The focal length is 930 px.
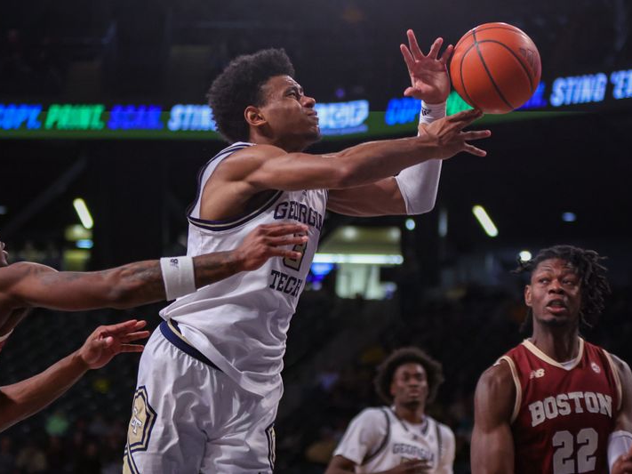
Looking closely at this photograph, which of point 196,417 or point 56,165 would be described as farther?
point 56,165

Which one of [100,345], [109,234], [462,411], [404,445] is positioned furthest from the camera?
[109,234]

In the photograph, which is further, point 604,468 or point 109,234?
point 109,234

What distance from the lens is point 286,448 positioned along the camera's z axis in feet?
41.2

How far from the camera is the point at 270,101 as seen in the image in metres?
3.88

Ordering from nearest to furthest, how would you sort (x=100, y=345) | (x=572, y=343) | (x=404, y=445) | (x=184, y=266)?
(x=184, y=266) → (x=100, y=345) → (x=572, y=343) → (x=404, y=445)

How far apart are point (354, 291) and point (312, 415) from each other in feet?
41.2

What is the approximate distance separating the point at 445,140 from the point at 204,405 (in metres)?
1.31

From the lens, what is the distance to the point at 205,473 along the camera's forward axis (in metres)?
3.38

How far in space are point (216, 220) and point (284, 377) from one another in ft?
42.5

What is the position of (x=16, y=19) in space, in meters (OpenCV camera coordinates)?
(-6.34, -4.61, 19.73)

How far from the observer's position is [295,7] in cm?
1841

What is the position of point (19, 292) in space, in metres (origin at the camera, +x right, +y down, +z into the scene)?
(-1.04, 0.19, 3.28)

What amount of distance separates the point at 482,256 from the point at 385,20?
38.6 ft

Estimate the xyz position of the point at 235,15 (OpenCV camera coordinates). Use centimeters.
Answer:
(-160, -437, 1835)

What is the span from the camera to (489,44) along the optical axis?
12.5ft

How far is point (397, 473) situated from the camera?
5.76 metres

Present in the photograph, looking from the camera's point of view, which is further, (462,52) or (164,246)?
(164,246)

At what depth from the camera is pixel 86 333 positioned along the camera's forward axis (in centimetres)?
1591

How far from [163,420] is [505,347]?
1091 cm

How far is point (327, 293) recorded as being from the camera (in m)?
19.5

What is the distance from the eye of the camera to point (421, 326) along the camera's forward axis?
15321 mm

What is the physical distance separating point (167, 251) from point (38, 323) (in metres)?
2.88
